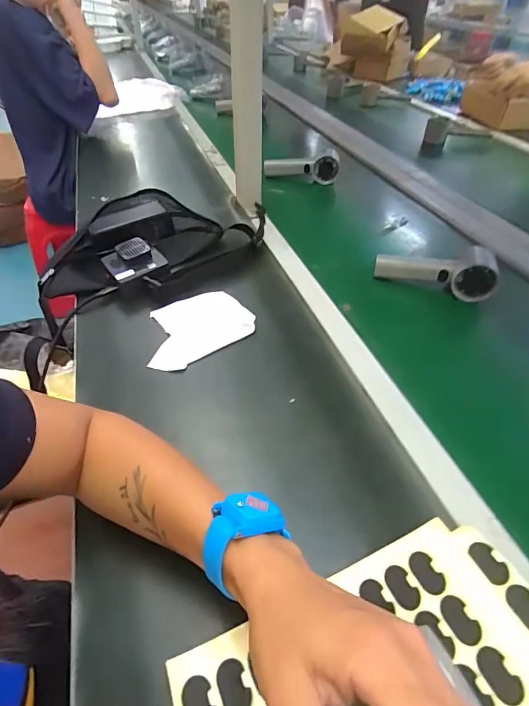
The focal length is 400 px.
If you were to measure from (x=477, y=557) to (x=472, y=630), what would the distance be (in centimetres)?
4.8

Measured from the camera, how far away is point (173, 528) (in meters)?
0.26

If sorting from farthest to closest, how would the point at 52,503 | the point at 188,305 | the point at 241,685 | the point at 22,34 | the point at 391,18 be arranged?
the point at 391,18, the point at 22,34, the point at 52,503, the point at 188,305, the point at 241,685

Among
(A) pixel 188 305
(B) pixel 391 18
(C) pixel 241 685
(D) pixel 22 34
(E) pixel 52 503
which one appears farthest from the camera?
(B) pixel 391 18

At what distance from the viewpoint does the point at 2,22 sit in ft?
3.19

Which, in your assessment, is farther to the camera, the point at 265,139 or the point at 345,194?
the point at 265,139

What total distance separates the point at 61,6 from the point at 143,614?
1220mm

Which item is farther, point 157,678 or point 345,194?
point 345,194

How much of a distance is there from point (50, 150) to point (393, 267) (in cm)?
116.9

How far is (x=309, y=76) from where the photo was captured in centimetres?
170.9

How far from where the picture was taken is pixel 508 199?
3.115 feet

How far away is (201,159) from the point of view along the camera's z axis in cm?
100.1

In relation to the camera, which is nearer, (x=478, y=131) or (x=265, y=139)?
(x=478, y=131)

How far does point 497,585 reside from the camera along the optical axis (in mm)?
289

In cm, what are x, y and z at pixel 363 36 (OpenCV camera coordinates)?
(35.6, -114.4, 142.1)

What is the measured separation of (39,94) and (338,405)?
123.5 cm

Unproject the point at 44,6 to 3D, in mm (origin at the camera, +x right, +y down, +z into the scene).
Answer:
(-520, -817, 906)

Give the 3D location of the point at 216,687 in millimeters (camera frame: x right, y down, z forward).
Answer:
(-31, 213, 257)

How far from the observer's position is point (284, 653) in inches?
6.56

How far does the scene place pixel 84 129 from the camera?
1093 mm

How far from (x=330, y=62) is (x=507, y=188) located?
1.09 metres

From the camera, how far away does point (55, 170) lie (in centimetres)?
123.2

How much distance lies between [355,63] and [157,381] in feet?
5.51
